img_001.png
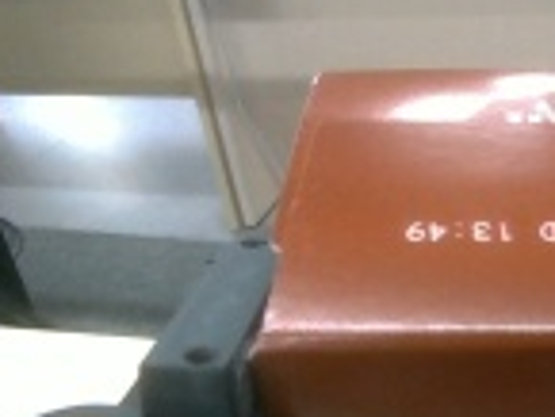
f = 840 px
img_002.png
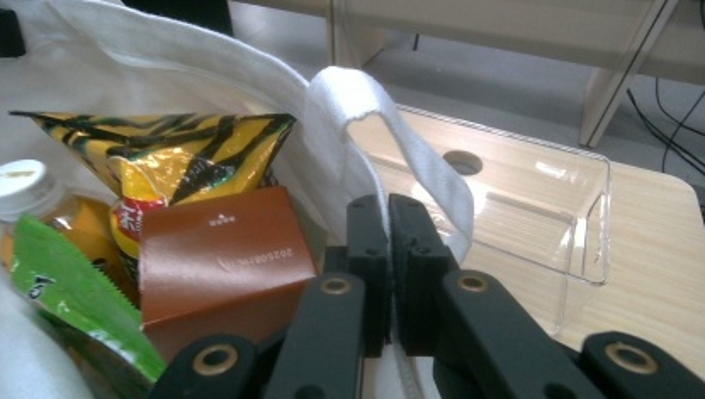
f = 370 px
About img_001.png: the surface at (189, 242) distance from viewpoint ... 6.4 feet
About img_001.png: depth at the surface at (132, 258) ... 6.3 feet
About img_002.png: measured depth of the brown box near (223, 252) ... 0.4 feet
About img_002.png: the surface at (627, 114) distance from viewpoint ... 5.5 feet
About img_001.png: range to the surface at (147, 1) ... 5.7 feet
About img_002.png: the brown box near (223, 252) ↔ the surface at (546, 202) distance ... 1.2 feet
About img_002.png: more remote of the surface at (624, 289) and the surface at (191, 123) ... the surface at (624, 289)
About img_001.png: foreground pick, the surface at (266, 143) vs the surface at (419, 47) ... the surface at (419, 47)
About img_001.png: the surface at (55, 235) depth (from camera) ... 6.8 feet
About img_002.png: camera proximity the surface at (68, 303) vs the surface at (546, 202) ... the surface at (68, 303)
